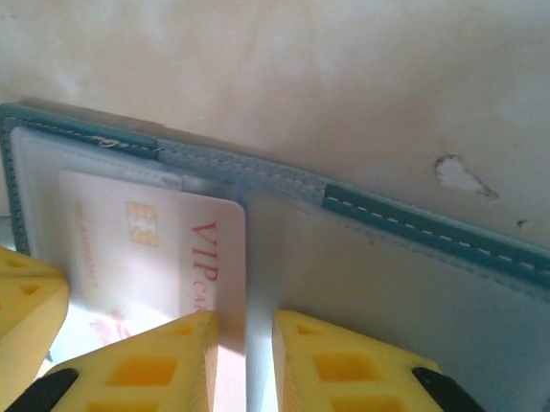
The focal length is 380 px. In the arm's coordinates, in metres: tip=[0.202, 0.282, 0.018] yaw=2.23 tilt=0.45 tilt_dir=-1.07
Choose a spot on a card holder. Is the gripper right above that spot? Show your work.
Card holder: at (450, 291)
Where the gripper would land: (248, 324)
Gap right in the picture ≈ 0.042 m
Gap up in the picture ≈ 0.022 m
Picture right, in the arm's axes = (cos(yaw), sin(yaw)) = (cos(2.23), sin(2.23)) = (-0.612, 0.790)
Picture up, in the arm's axes = (-sin(yaw), cos(yaw)) = (-0.790, -0.612)
Move = gap right × picture right + gap up × picture up = 0.042 × (-0.612, 0.790) + 0.022 × (-0.790, -0.612) = (-0.043, 0.020) m
Target = tip + move = (0.202, 0.282) + (-0.043, 0.020) = (0.159, 0.302) m
Length of the move = √((-0.043)² + 0.020²) = 0.047 m
Lined up (within 0.02 m)? 0.047 ≥ 0.02, so no
